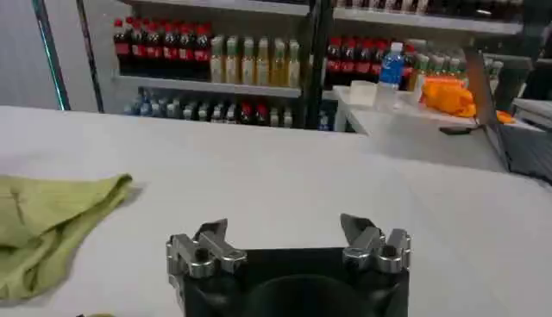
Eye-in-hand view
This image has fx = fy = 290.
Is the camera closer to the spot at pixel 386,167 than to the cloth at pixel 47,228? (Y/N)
N
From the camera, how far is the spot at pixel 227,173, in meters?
0.483 m
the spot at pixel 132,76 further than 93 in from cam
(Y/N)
N
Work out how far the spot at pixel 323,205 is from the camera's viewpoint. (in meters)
0.421 m
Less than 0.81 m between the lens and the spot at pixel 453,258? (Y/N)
Y
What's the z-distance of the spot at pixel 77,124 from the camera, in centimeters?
61.9 cm
